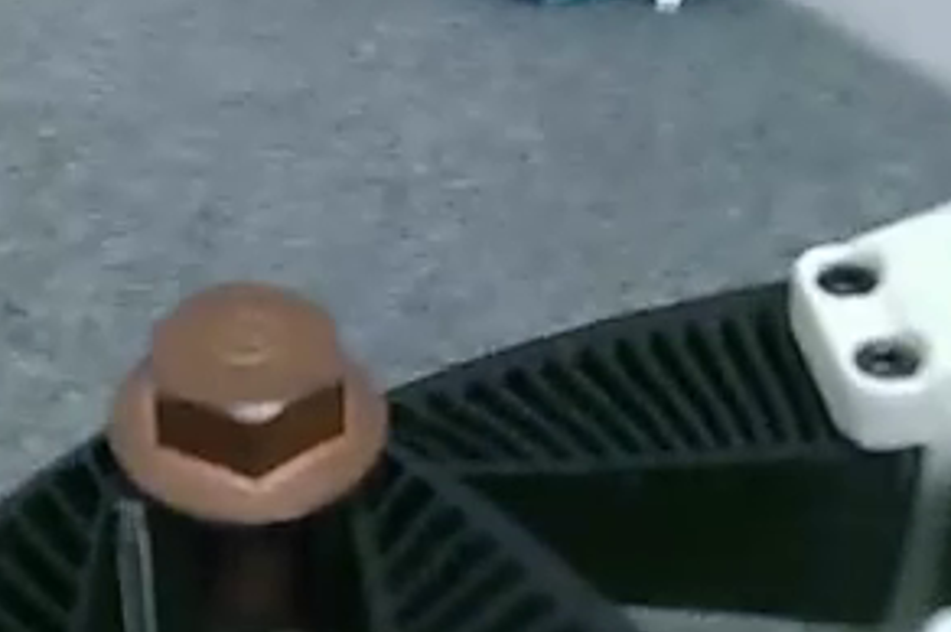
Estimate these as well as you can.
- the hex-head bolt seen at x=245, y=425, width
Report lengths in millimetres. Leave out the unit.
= 19
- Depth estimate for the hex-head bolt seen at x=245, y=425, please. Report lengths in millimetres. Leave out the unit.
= 114
